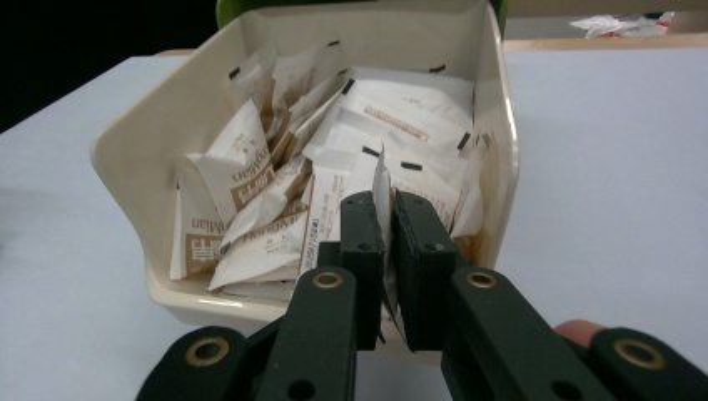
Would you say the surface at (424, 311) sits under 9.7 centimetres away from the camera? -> Yes.
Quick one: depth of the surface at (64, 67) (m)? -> Approx. 1.017 metres.
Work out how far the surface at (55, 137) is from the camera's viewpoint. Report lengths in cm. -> Approx. 37.7 centimetres.
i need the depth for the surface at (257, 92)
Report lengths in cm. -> Approx. 19.9 centimetres.
